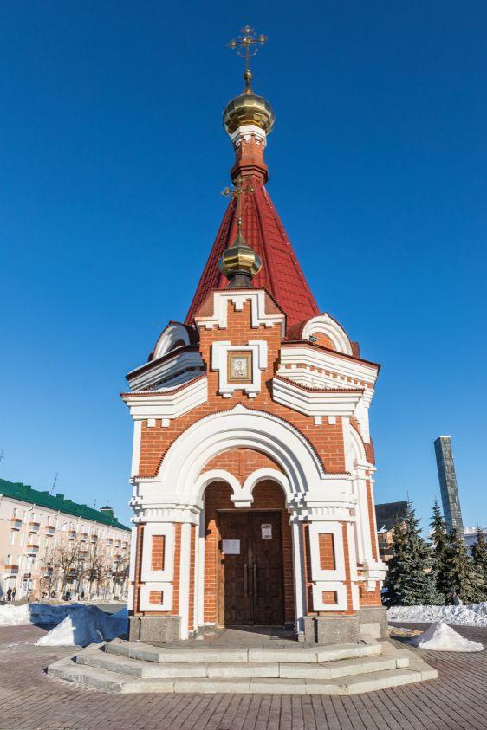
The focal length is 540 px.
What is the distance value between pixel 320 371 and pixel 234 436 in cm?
348

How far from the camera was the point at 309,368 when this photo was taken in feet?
38.1

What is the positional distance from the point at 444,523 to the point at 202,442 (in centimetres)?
1809

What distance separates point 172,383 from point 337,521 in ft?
17.0

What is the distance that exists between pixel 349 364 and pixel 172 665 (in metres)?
7.64

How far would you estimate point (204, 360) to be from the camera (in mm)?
9583

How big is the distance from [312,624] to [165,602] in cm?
220

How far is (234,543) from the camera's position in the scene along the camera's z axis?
1040cm

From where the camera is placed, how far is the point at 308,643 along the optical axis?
779cm

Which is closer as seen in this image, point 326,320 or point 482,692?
point 482,692

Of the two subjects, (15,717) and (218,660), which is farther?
(218,660)

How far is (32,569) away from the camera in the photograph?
1630 inches

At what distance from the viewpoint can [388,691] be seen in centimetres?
666

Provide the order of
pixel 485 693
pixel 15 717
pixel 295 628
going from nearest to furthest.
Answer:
pixel 15 717, pixel 485 693, pixel 295 628

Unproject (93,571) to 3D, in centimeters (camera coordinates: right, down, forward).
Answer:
(-1253, 1713, 4523)

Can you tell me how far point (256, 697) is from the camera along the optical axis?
20.5 feet

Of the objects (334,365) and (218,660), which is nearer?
(218,660)

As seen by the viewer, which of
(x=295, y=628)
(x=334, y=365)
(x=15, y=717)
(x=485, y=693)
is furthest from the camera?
(x=334, y=365)

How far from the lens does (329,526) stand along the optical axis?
8.34 meters

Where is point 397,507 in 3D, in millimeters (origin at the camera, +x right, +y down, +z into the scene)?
(16833, 15526, 60043)

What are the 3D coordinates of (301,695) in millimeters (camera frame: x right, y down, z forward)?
(657, 3782, 6309)

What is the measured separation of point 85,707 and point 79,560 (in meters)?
43.4

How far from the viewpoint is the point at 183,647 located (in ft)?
24.8
